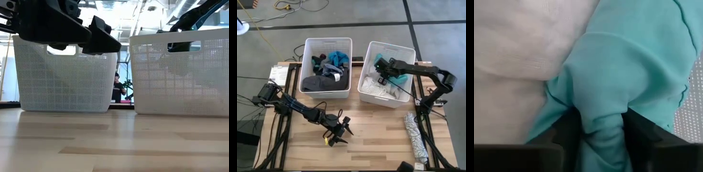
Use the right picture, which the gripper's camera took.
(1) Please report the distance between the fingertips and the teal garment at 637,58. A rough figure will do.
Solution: The teal garment at 637,58 is 0.05 metres away.
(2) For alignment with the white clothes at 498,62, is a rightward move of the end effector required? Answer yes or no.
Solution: No.
